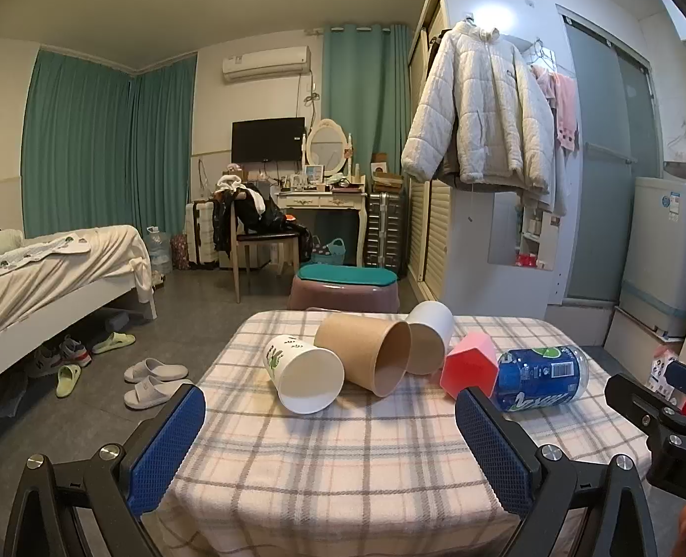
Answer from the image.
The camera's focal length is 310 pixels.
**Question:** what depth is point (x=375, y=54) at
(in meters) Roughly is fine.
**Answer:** 2.38 meters

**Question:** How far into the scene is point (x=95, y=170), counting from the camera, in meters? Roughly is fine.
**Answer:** 2.37 meters

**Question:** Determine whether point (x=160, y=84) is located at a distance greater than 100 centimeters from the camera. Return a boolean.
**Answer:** true

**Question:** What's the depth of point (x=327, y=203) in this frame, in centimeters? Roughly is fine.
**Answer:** 243 centimeters

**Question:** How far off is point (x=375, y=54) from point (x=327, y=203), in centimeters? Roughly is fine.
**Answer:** 165 centimeters

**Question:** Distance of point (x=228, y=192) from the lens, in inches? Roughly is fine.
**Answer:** 70 inches

